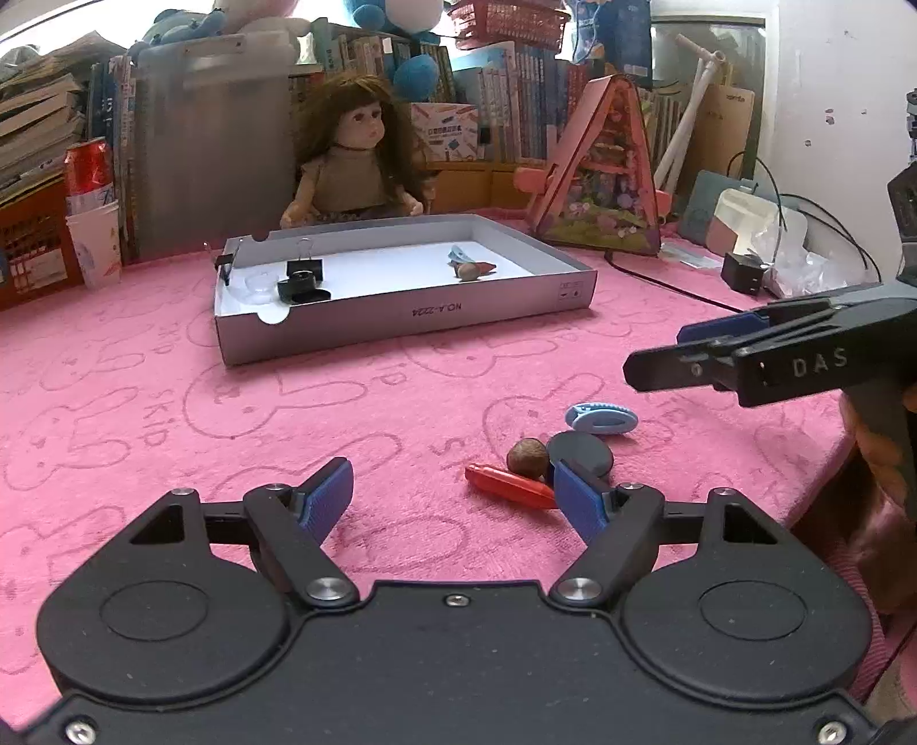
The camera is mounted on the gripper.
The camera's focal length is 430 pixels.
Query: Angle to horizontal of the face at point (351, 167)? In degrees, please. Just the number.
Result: 85
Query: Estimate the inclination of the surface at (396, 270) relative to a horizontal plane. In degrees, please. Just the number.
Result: 1
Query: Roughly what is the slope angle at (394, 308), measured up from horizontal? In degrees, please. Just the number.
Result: 89
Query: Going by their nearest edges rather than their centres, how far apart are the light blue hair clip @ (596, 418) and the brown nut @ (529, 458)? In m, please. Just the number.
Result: 0.03
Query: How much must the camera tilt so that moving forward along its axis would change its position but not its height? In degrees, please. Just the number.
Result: 32
